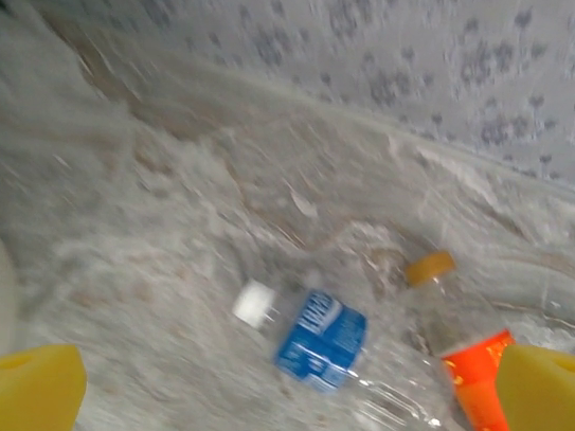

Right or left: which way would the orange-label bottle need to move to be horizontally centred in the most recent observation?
left
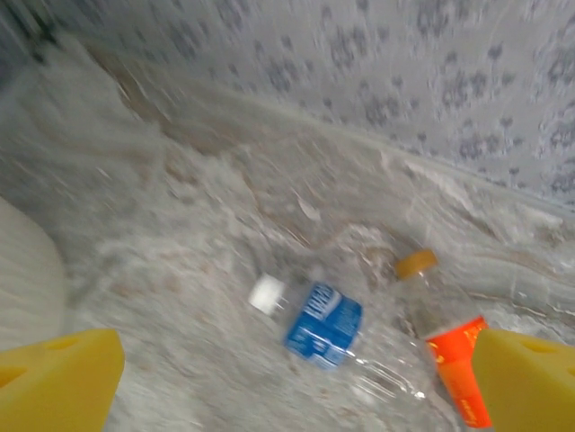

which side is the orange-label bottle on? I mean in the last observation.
right
